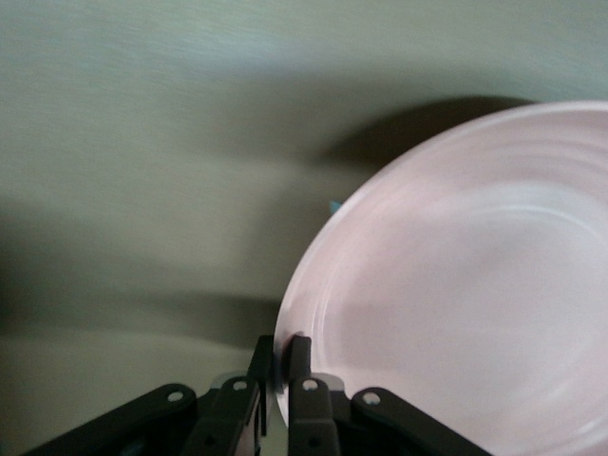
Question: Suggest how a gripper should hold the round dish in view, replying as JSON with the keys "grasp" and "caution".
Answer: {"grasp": "Pinch the rim with one finger on each side of it", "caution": "Keep a steady grip and move slowly so it doesn't tilt or slip"}

Question: Which is closest to the camera between point <213, 314> and point <248, 132>?
Answer: Point <248, 132> is nearer the lens.

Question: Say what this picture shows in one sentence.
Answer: A black robotic gripper is at the rim of a pale pink plate or shallow bowl above a plain, shadowed surface.

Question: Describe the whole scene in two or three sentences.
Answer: A pale pink, round dish fills the right side of the view, with a black two-fingered gripper at its edge. Behind it is a plain, greyish-green surface with soft, dark shadows across it. A tiny bit of something blue peeks out from behind the rim.

Question: Give me the range from the camera to the pink plate seen at <455, 286>.
Answer: Somewhere near 6.4 inches.

